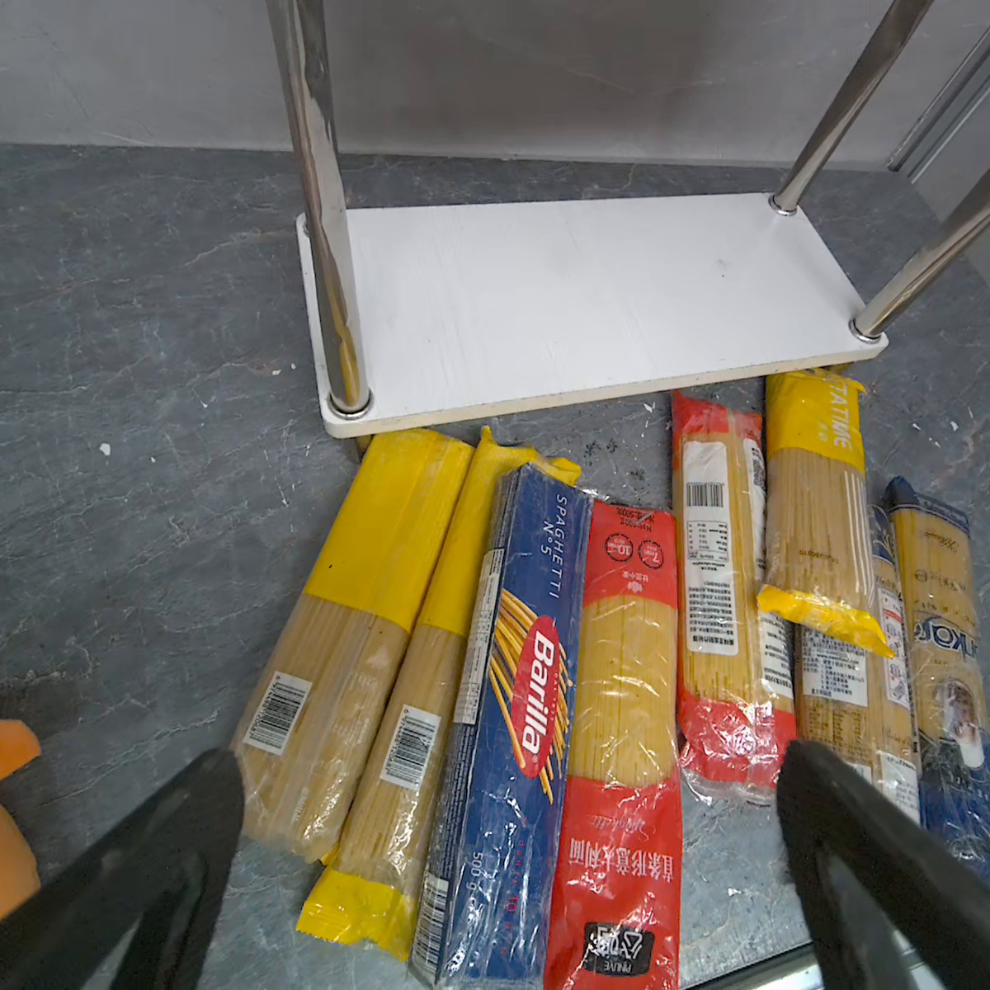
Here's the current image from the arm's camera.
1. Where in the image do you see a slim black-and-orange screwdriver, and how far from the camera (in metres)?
I'd need a view that shows the slim black-and-orange screwdriver, and this one doesn't.
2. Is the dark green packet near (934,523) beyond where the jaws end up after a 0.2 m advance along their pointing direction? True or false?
No dark green packet in view, so I can't say.
3. Give me the fingertip distance to the red floor packet near (631,686). Use metres. Use a full sentence.
The separation between the fingertips and the red floor packet near (631,686) measures 0.287 m.
4. Fingertips to the blue Barilla box near (520,686): how far in metres? Use a full sentence.
The distance from the fingertips to the blue Barilla box near (520,686) is 0.233 m.
